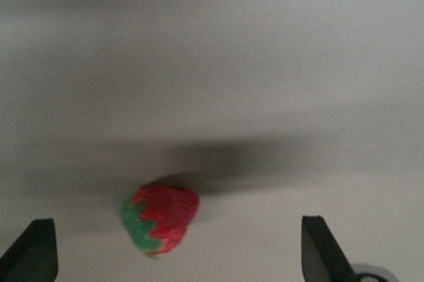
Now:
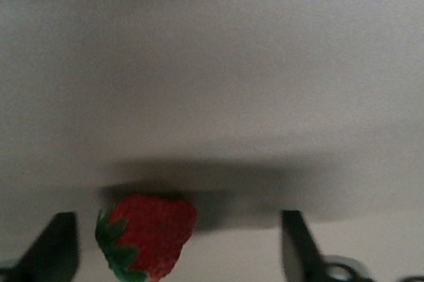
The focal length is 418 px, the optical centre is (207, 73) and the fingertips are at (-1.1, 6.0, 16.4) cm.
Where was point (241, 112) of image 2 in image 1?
[237, 98]
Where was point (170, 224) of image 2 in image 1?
[177, 206]
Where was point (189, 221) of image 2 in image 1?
[194, 204]
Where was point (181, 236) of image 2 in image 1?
[188, 215]
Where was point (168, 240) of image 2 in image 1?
[177, 218]
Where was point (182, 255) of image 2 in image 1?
[191, 228]
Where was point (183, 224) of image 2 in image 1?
[189, 206]
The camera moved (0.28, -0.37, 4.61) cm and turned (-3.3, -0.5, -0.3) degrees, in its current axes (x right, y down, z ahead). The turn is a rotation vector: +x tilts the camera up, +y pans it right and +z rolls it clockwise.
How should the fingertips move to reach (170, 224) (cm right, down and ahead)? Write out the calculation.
In image 1: (177, 206)
Lens distortion: small
Corrected for the turn = (177, 206) rotated by (3.3, 0.5, 0.3) degrees = (181, 180)
Parallax in y = 180 - 224 = -44 px
Pixels from centre = 180 - 73 = 107 px
Depth = (focal length * move down - pixels from centre * move ahead) / parallax = (418 * (-0.37) - 107 * 4.61) / (-44) = (-154.66 - 493.27) / (-44) = -647.93 / (-44) = 14.7 cm
Right of the camera = (x - centre x) * depth / focal length = (170 - 207) * 14.7 / 418 = -1.3 cm
Down from the camera = (y - centre y) * depth / focal length = (224 - 73) * 14.7 / 418 = 5.3 cm
From the fingertips = (right, down, depth) - fingertips = (-1.3, 5.3, 14.7) - (-1.1, 6.0, 16.4) = (-0.2, -0.7, -1.7) cm
Between the fingers? yes
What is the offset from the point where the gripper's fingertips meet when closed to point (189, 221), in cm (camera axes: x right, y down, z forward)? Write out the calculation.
In image 1: (194, 204)
Lens distortion: small
Corrected for the turn = (194, 204) rotated by (3.3, 0.5, 0.3) degrees = (197, 178)
Parallax in y = 178 - 221 = -43 px
Pixels from centre = 178 - 73 = 105 px
Depth = (focal length * move down - pixels from centre * move ahead) / parallax = (418 * (-0.37) - 105 * 4.61) / (-43) = (-154.66 - 484.05) / (-43) = -638.71 / (-43) = 14.9 cm
Right of the camera = (x - centre x) * depth / focal length = (189 - 207) * 14.9 / 418 = -0.6 cm
Down from the camera = (y - centre y) * depth / focal length = (221 - 73) * 14.9 / 418 = 5.3 cm
From the fingertips = (right, down, depth) - fingertips = (-0.6, 5.3, 14.9) - (-1.1, 6.0, 16.4) = (0.5, -0.7, -1.5) cm
Between the fingers? yes
